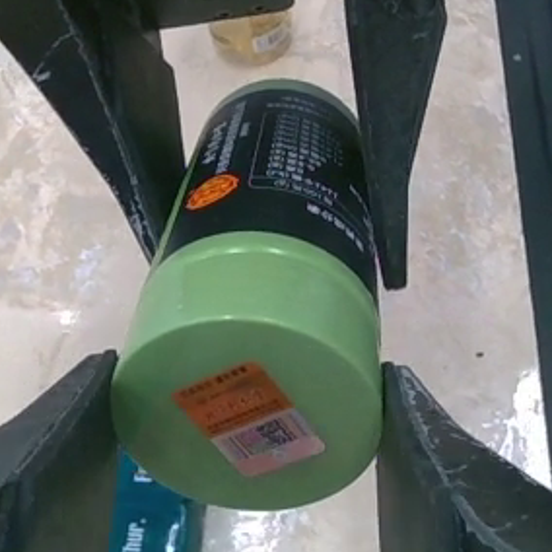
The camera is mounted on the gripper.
How much jaw opening does the green pill bottle require?
=> 4.4 centimeters.
how far away is the green pill bottle from the camera in this shot
=> 12.9 centimeters.
